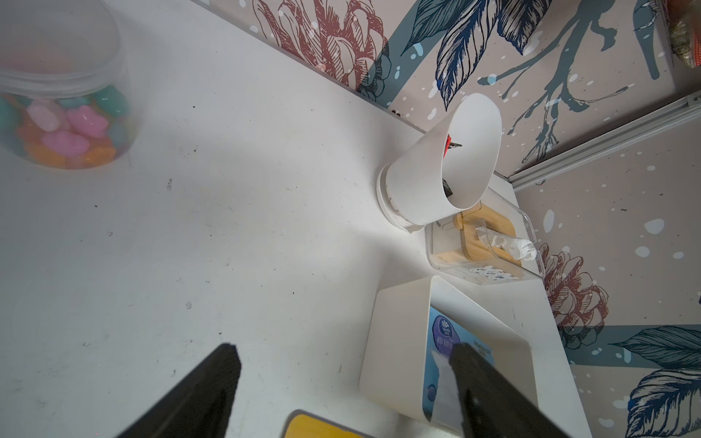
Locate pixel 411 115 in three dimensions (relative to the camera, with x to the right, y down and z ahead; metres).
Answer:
(0.155, -0.220, 0.586)

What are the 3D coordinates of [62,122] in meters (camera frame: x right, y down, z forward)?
(-0.190, -0.057, 0.164)

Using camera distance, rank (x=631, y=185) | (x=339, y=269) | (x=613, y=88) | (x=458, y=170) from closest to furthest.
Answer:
(x=339, y=269)
(x=458, y=170)
(x=613, y=88)
(x=631, y=185)

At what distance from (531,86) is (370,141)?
42.1 cm

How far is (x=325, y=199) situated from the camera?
1.125ft

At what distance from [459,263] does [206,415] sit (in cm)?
39.9

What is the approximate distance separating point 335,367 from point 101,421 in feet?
0.621

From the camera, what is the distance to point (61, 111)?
0.516ft

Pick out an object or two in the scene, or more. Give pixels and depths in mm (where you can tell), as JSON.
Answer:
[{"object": "tissue box", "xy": [398, 341]}, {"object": "tissue pack", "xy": [441, 333], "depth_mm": 290}]

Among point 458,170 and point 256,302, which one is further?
point 458,170

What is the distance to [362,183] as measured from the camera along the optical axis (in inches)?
15.58

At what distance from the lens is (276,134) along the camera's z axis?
1.089ft

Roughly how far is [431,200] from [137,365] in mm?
334

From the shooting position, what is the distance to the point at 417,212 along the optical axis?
1.186ft

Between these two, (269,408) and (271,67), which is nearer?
(269,408)

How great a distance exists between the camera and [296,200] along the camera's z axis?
1.036 ft

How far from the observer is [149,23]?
0.283 m

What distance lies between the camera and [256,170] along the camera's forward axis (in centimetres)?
29.8
